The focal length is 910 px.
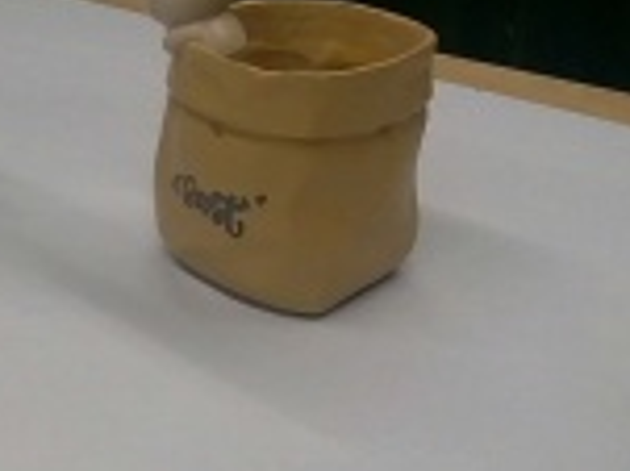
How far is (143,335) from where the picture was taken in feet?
0.88

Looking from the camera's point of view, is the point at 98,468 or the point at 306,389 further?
the point at 306,389

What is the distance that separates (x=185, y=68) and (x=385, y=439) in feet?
0.39

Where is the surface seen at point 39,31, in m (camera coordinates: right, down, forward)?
(-0.177, -0.133, 0.571)

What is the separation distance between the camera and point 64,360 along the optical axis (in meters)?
0.25

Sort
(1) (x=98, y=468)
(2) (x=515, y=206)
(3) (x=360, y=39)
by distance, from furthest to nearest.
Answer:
(2) (x=515, y=206) → (3) (x=360, y=39) → (1) (x=98, y=468)

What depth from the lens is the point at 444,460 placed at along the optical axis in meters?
0.23

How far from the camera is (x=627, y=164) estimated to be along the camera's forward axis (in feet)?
1.30

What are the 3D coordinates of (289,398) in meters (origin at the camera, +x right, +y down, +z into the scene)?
(-0.007, 0.044, 0.246)

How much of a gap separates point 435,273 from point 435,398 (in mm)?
69

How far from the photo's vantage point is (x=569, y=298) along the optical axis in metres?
0.30

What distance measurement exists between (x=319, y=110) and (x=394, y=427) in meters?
0.09

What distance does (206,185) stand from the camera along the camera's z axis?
0.27m

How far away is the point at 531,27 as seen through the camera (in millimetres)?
1687

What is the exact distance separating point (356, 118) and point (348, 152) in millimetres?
10

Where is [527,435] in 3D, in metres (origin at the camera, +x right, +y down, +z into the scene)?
(0.051, 0.050, 0.240)

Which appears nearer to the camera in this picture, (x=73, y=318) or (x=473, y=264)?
(x=73, y=318)

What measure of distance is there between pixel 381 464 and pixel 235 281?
0.265ft

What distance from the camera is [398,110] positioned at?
262 mm

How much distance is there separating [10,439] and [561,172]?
0.25 metres

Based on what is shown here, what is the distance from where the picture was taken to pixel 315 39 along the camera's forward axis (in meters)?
0.31

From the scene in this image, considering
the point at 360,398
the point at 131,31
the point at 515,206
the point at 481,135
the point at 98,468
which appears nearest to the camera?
the point at 98,468

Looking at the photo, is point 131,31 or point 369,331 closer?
point 369,331
